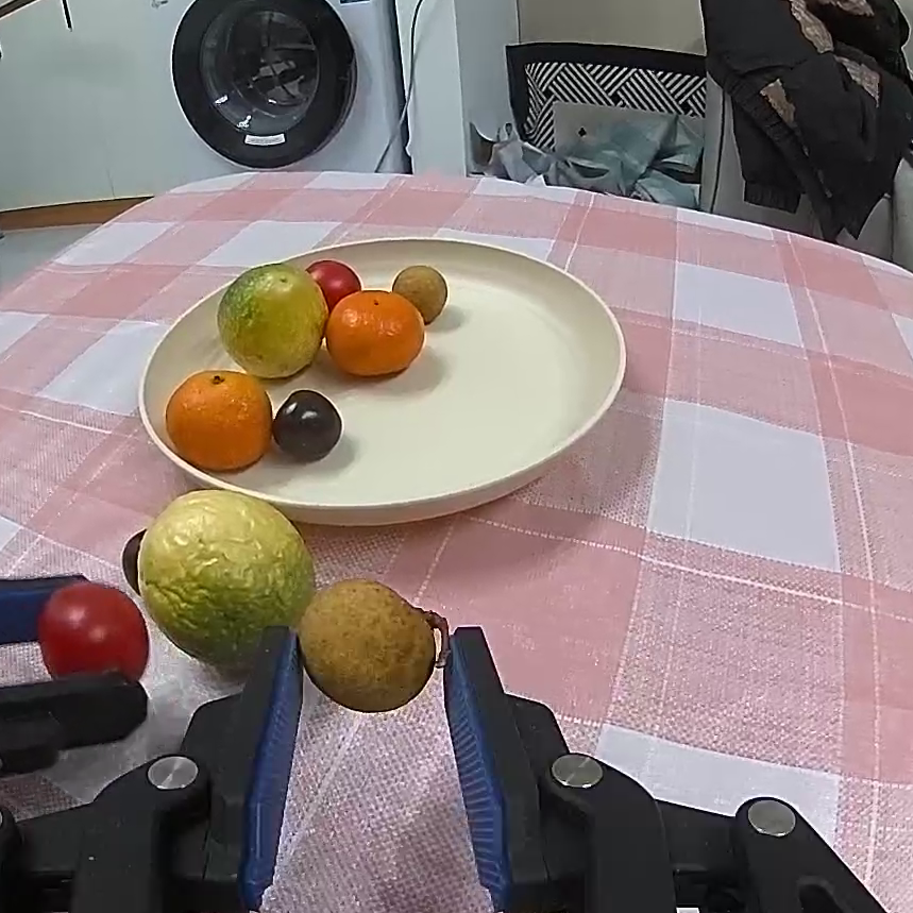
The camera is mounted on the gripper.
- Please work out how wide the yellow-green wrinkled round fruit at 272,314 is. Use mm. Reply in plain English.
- To fit around the yellow-green wrinkled round fruit at 272,314, the fingers should spread 44 millimetres.
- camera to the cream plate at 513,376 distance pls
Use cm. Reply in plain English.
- The camera sees the cream plate at 513,376 at a depth of 26 centimetres.
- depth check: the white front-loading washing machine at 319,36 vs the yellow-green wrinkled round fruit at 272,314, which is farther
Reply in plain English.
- Of the white front-loading washing machine at 319,36 and the yellow-green wrinkled round fruit at 272,314, the one with the larger depth is the white front-loading washing machine.
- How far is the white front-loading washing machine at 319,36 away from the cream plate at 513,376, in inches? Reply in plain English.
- In the real scene, the white front-loading washing machine at 319,36 and the cream plate at 513,376 are separated by 49 inches, point to point.
